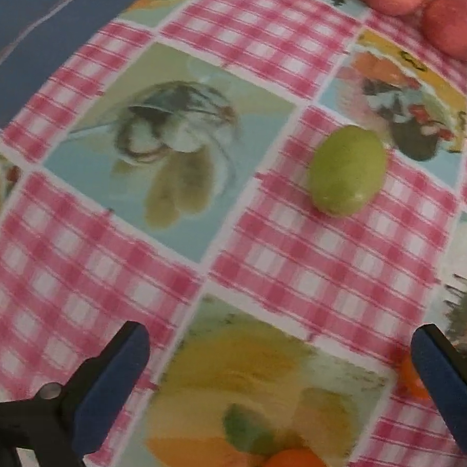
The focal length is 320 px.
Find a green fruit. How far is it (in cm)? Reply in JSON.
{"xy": [347, 168], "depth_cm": 14.5}
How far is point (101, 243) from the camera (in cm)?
14.2
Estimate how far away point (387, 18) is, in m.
0.243
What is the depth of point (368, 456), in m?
0.142
